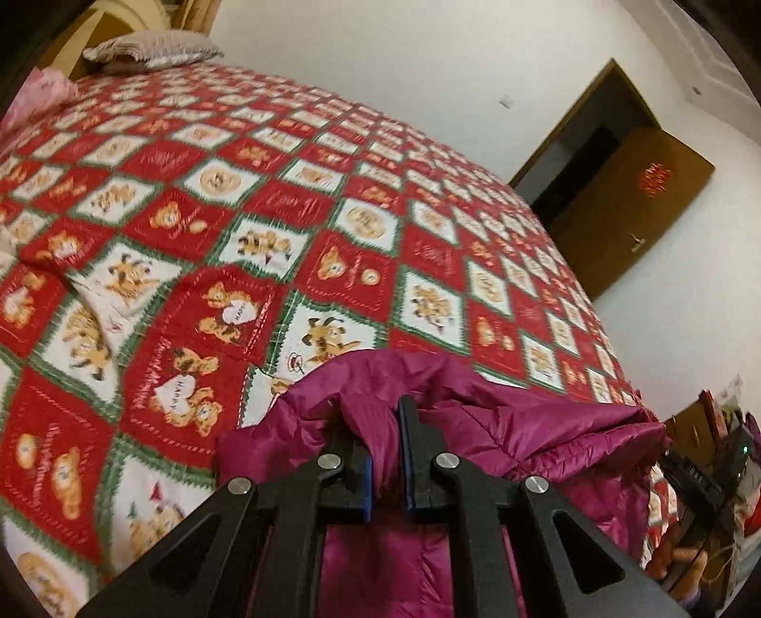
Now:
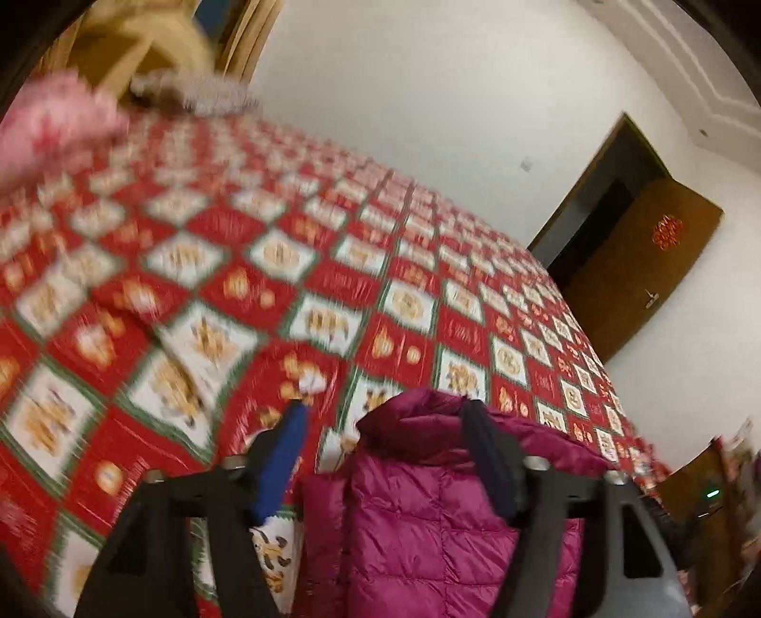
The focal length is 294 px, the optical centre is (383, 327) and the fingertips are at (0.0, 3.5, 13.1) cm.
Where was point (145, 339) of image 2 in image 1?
[62, 288]
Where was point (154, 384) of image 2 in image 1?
[65, 336]
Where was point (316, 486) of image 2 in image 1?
[235, 447]
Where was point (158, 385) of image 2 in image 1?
[69, 337]
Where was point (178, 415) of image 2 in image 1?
[86, 367]
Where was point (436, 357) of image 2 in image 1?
[400, 279]
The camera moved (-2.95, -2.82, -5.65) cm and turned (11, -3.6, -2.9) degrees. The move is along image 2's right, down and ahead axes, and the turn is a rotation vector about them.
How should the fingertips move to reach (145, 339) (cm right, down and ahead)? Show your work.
Same point in image 1: (62, 288)
Lens distortion: too large to triangulate
Depth: about 19.1 cm
Right of the camera: about -20.5 cm
Down from the camera: about 1.0 cm
Offset = (right, down, depth) - fingertips = (-20.5, 1.0, 19.1) - (0.0, 3.5, 13.1) = (-20.5, -2.5, 6.0) cm
Between the fingers? no
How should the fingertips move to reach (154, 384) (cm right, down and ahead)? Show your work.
Same point in image 1: (65, 336)
Lens distortion: too large to triangulate
Depth: about 17.4 cm
Right of the camera: about -17.9 cm
Down from the camera: about 4.4 cm
Offset = (right, down, depth) - fingertips = (-17.9, 4.4, 17.4) - (0.0, 3.5, 13.1) = (-17.9, 0.9, 4.3) cm
Between the fingers? no
